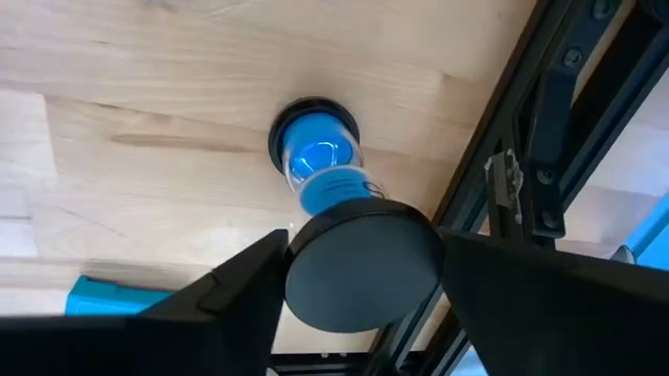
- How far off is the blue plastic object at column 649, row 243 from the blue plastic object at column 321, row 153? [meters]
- 0.302 m
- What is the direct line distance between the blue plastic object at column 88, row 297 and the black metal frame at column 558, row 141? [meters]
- 0.256 m
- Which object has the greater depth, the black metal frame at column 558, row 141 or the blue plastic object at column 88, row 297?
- the blue plastic object
